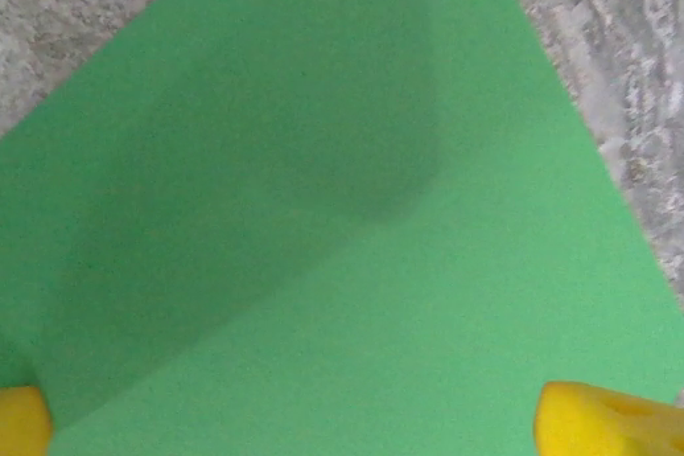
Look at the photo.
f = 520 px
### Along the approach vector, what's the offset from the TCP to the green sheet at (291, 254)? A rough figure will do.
about 2 cm

